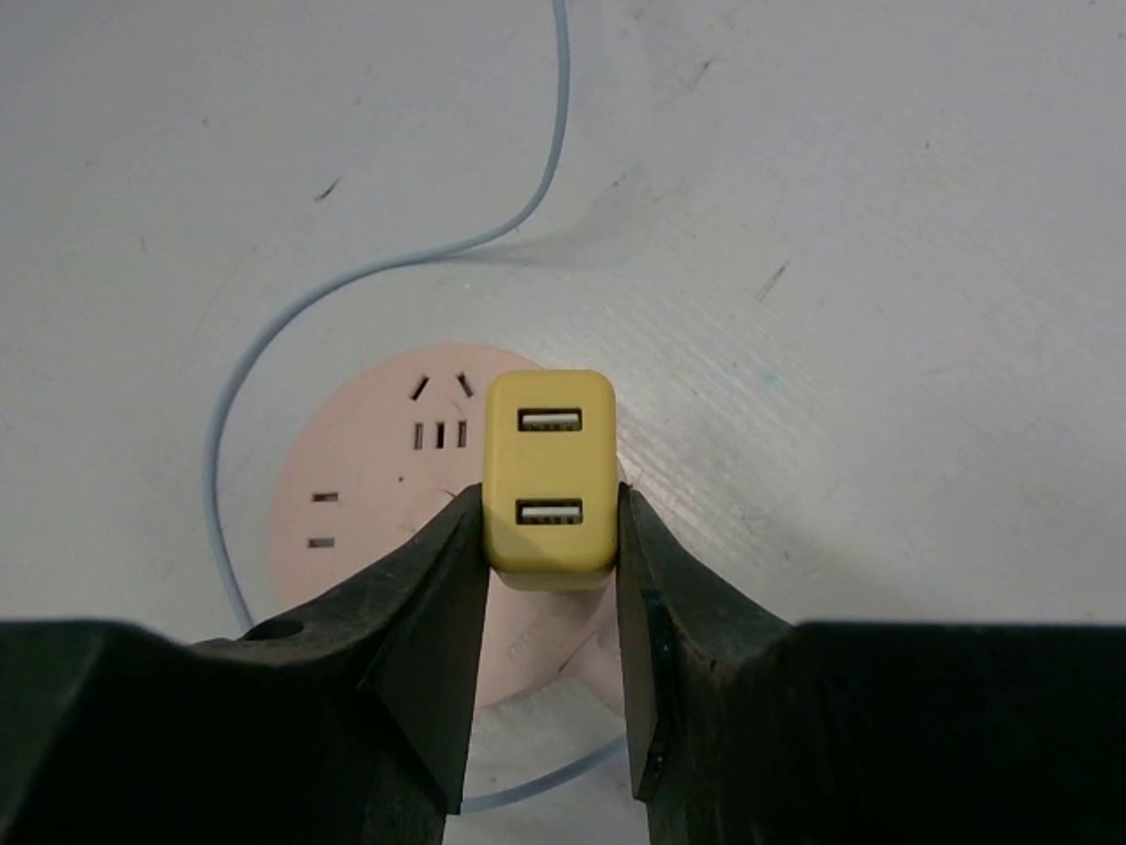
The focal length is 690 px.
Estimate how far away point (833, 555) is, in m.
0.194
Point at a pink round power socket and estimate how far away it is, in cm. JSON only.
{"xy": [377, 435], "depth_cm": 21.3}
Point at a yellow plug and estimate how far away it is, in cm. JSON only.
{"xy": [549, 493], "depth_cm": 12.7}
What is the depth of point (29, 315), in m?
0.263
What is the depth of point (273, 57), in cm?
28.1
